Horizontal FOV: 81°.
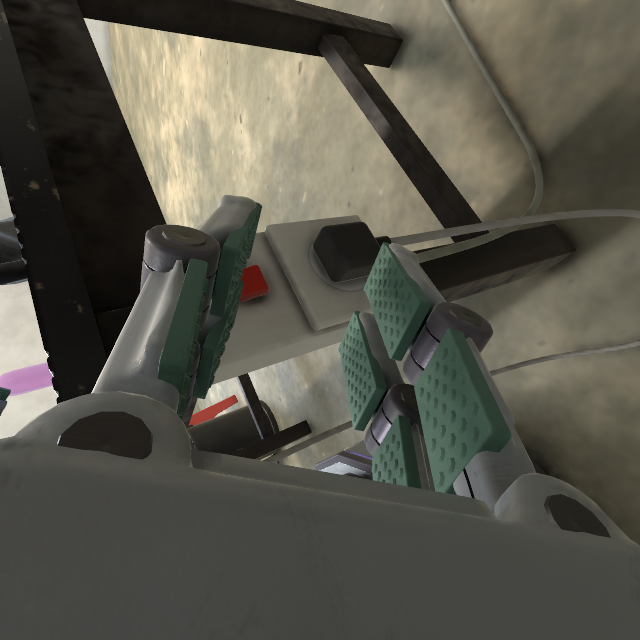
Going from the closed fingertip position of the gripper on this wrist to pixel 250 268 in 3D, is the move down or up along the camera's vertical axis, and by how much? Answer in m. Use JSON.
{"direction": "up", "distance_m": 0.027}

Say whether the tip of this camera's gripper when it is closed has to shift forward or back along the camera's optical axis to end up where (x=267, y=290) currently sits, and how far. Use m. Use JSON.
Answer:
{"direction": "forward", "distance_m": 0.101}

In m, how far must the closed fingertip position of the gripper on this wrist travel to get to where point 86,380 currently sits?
0.108

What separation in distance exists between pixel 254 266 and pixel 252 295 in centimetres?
2.0

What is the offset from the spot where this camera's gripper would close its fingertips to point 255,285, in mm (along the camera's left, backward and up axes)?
(34, -99, 16)

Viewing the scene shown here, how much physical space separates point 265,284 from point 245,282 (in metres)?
0.012

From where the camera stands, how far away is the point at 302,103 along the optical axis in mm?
943

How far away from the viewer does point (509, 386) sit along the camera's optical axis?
25.56 inches

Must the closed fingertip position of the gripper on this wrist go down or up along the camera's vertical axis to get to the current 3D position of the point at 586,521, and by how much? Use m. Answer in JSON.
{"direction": "down", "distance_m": 0.030}

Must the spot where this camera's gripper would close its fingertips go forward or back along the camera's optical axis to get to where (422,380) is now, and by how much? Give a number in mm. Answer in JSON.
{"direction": "back", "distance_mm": 34}

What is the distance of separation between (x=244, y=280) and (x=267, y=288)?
0.015m

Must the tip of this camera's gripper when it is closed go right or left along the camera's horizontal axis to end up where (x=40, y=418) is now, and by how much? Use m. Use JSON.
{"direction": "left", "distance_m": 0.022}

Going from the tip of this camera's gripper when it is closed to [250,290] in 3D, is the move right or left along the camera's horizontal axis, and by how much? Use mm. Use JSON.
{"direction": "left", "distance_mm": 37}

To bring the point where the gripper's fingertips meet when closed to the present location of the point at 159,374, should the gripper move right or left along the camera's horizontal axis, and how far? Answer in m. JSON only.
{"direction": "left", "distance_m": 0.017}

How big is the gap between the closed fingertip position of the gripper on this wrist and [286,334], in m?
0.104

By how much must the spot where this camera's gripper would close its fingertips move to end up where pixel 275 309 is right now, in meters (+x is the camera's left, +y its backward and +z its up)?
(0.023, -0.107, 0.002)

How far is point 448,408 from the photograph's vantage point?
0.077m

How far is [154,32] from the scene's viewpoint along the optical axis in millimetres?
1736

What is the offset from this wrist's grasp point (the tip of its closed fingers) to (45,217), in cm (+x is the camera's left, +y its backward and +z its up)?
(13.8, -6.5, 4.9)

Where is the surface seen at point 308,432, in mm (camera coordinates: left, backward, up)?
(41, -1338, -404)
